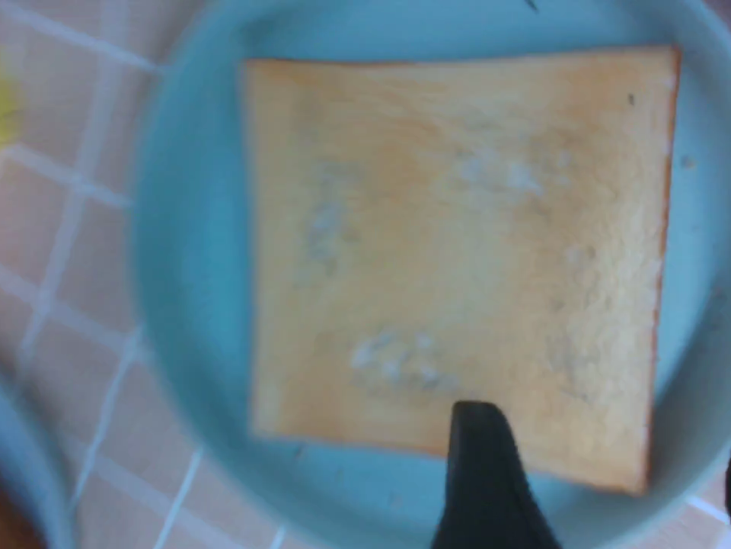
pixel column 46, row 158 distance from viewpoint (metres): 0.245
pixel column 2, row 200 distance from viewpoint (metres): 0.253
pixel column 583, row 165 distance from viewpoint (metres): 0.173
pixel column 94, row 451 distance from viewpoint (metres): 0.255
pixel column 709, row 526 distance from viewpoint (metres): 0.196
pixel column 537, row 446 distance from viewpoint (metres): 0.189
